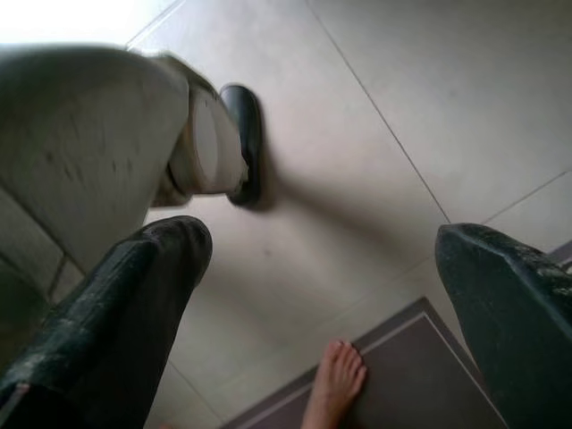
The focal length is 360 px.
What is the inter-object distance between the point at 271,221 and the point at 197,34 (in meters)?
0.31

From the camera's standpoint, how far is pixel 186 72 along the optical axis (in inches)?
9.03

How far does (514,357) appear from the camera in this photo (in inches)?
2.72

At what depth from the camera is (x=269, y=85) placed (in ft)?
1.82

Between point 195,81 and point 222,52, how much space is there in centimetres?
34.9

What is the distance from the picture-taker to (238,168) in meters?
0.36

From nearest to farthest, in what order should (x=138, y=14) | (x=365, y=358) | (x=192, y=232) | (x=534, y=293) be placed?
(x=534, y=293) → (x=192, y=232) → (x=138, y=14) → (x=365, y=358)

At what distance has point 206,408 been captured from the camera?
0.70 m

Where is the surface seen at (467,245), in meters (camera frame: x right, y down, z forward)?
(0.043, 0.008, 0.084)

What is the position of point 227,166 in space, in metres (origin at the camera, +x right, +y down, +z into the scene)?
(-0.048, -0.037, 0.299)

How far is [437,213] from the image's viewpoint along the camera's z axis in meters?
0.58

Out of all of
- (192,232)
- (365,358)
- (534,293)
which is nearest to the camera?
(534,293)

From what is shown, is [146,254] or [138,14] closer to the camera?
[146,254]

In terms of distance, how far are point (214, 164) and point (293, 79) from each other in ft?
1.12

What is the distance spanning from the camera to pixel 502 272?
0.234ft

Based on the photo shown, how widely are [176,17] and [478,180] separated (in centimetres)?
53.1

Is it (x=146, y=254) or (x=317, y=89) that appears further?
(x=317, y=89)

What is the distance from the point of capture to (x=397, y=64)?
0.54m

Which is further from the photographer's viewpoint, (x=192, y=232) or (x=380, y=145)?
(x=380, y=145)

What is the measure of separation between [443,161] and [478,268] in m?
0.54

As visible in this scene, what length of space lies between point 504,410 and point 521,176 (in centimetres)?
60.3

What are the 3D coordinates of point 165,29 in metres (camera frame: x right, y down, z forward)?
(-0.183, -0.277, 0.545)

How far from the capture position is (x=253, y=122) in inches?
22.07
